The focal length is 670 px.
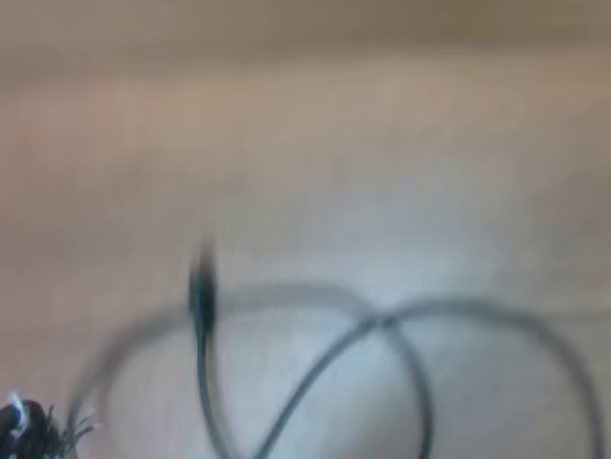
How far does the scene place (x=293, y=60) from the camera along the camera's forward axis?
0.405 m

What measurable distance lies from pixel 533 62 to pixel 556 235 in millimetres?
108

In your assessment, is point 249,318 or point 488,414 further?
point 249,318

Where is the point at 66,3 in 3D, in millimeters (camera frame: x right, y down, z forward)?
(-138, -133, 407)

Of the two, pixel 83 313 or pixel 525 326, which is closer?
pixel 525 326

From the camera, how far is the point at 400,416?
35.1cm

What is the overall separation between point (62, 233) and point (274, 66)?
6.06 inches

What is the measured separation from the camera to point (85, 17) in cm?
41.3

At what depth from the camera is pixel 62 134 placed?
1.352ft

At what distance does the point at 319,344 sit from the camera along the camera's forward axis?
1.198ft

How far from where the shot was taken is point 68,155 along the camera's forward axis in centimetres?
40.8

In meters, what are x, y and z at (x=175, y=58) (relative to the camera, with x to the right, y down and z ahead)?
(-0.077, -0.104, 0.415)

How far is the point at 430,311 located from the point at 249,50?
0.191 metres

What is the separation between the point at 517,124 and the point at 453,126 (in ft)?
0.124

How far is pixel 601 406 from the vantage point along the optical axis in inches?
13.31

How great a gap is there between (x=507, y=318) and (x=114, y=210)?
9.00 inches

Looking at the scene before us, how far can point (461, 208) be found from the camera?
37.1cm

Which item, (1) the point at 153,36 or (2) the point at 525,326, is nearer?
(2) the point at 525,326

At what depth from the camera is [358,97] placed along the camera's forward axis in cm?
39.4

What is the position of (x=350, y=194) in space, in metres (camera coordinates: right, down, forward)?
(0.027, -0.020, 0.382)

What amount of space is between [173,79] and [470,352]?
23.6 centimetres

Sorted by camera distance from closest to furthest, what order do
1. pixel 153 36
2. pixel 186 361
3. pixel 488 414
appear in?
pixel 488 414 < pixel 186 361 < pixel 153 36

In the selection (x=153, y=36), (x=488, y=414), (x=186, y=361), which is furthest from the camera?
(x=153, y=36)
